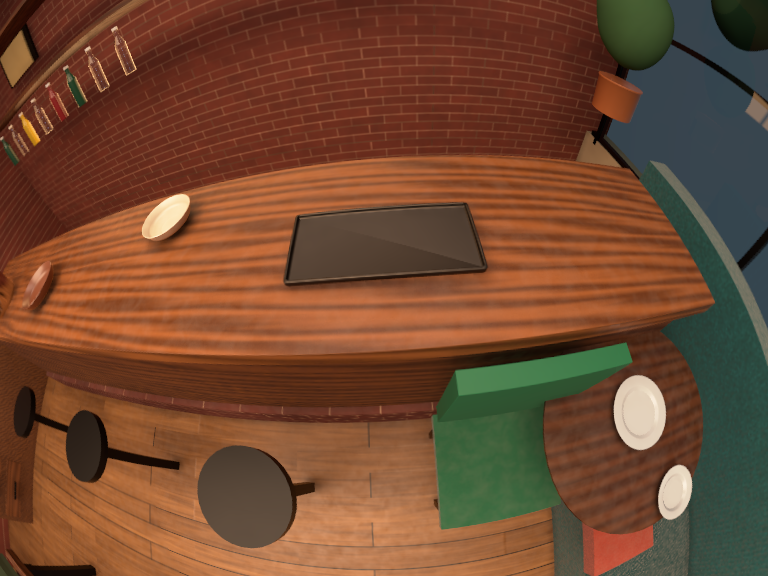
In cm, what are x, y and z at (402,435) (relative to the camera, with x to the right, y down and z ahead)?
(9.1, 72.5, 136.0)

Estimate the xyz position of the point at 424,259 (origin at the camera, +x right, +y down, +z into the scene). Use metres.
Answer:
(0.089, -0.063, 0.657)

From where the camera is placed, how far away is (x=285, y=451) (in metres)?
1.33

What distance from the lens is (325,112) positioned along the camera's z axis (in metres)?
1.91

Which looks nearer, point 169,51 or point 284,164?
point 169,51

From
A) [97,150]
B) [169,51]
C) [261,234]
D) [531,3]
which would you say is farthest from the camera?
[97,150]

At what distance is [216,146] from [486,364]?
2465 millimetres

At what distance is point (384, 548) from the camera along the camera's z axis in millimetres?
1042

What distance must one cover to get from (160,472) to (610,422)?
7.215ft

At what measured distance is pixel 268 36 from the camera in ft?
4.46

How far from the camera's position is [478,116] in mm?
1953

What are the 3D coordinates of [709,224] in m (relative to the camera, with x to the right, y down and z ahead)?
(1.383, -0.270, 0.718)

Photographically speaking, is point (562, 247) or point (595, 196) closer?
point (562, 247)

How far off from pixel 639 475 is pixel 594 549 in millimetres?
359

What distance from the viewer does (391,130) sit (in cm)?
206.7

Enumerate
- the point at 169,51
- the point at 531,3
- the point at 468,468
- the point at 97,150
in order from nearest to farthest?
1. the point at 468,468
2. the point at 531,3
3. the point at 169,51
4. the point at 97,150

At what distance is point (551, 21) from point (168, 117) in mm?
2903

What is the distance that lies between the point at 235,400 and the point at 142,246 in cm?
75.9

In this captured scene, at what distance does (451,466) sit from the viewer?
2.749 feet

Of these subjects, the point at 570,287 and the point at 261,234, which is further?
the point at 261,234

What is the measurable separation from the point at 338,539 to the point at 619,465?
1233 millimetres

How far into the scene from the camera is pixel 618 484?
535mm

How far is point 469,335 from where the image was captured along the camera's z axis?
22.03 inches
